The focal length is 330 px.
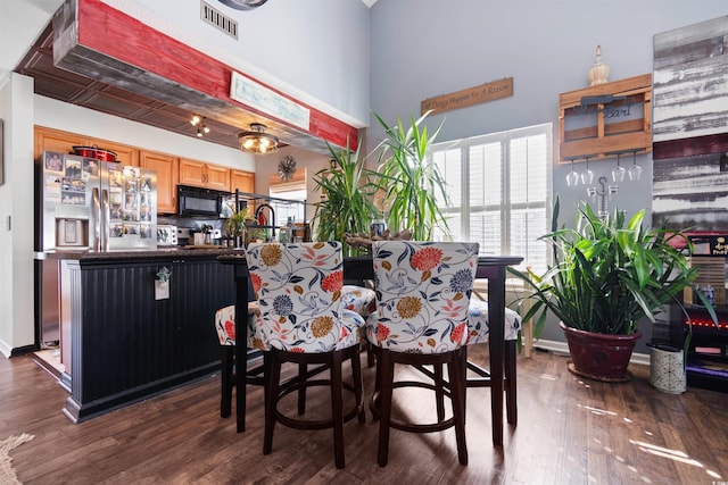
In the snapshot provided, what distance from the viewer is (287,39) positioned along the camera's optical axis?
314 centimetres

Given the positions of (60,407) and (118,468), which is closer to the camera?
(118,468)

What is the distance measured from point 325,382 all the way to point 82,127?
14.0 feet

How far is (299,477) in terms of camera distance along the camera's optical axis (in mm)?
1352

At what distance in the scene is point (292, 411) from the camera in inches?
74.8

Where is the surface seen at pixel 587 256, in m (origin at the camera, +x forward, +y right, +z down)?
(2.35, 1.58, 0.10)

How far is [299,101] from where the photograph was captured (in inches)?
136

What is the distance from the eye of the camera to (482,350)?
302 centimetres

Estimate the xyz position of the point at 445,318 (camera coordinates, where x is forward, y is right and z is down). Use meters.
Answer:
(1.38, 0.34, 0.32)

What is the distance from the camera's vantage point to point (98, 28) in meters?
1.95

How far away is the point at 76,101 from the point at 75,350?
3283mm

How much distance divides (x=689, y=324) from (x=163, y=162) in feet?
18.9

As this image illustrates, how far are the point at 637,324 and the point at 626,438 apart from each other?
1.41 m

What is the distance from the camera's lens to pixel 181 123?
440cm

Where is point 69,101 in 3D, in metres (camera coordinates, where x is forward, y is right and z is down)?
(3.71, -3.30, -1.58)

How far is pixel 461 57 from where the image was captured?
354 cm

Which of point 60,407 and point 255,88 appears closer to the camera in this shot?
point 60,407

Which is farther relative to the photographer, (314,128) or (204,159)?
(204,159)

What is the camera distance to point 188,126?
4.54 meters

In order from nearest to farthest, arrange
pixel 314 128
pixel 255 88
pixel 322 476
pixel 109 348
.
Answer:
pixel 322 476 < pixel 109 348 < pixel 255 88 < pixel 314 128

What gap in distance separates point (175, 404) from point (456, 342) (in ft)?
5.57

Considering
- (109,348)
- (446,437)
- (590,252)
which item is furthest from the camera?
(590,252)

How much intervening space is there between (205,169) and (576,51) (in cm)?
493
